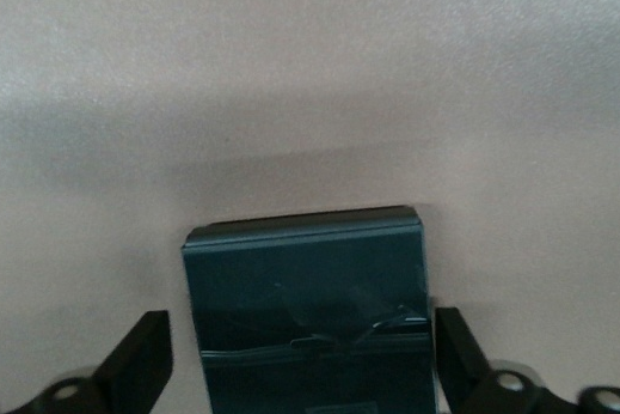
teleop check: sideways distance from claw to the phone at pixel (307, 322)?
0.1 inches to the right, more or less.

